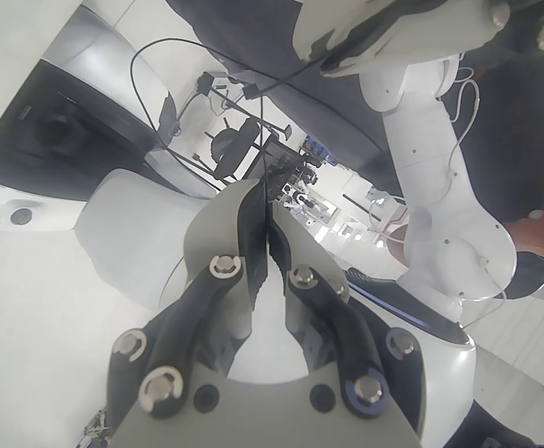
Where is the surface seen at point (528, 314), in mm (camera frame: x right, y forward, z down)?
(3975, 4130, 1424)

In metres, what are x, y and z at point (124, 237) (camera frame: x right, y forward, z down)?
(-0.222, 0.411, 0.020)

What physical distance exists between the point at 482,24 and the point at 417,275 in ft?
1.335

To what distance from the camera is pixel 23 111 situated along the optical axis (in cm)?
61.3

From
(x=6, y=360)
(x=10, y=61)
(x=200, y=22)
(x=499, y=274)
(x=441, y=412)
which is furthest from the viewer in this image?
(x=6, y=360)

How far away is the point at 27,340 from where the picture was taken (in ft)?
5.287

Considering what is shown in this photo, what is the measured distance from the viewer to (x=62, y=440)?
3254 millimetres

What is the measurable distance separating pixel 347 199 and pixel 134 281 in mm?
4572

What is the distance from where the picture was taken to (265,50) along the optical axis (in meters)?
0.565

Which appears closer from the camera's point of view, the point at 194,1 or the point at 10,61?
the point at 10,61

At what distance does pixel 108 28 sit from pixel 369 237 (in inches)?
179.30

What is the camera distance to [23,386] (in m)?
1.862

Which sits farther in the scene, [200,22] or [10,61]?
[200,22]

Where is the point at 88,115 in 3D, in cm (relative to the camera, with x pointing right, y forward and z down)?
(-50.8, 72.5, -29.9)

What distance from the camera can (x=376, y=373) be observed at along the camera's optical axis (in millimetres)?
63

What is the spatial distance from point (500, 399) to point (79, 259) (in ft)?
19.640

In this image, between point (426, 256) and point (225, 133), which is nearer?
point (426, 256)

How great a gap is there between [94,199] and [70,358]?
8.460ft

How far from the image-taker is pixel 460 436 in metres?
0.366

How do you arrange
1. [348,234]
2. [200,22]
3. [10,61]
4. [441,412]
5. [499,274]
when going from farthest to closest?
[348,234], [200,22], [499,274], [441,412], [10,61]

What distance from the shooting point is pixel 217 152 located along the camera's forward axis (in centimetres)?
192.5

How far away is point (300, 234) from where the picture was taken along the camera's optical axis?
104mm

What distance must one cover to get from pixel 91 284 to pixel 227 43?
1.908 m
